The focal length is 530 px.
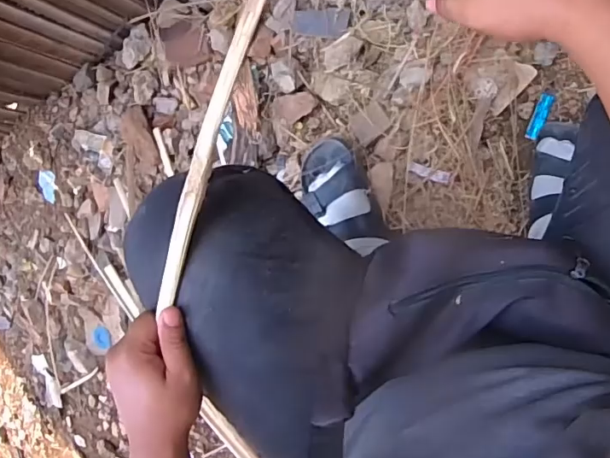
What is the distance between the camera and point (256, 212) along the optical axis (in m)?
0.430

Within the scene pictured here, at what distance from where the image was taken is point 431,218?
2.328 ft

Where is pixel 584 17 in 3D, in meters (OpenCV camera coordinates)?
(0.172, -0.130, 0.274)

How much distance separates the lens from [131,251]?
1.468 ft

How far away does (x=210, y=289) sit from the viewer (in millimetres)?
416

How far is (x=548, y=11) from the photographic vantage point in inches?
11.45

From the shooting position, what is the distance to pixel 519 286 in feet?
1.137

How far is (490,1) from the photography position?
318mm

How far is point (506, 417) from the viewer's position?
0.305 metres

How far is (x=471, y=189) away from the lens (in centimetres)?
69.4
